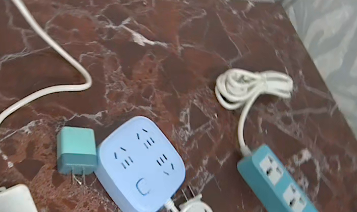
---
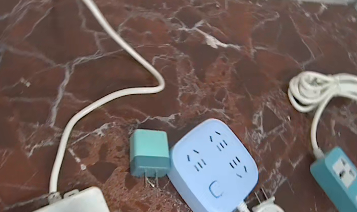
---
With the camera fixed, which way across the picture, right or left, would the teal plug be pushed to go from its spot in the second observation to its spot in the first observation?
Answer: Left.
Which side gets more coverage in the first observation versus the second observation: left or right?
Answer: Right.
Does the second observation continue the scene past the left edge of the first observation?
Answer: Yes.
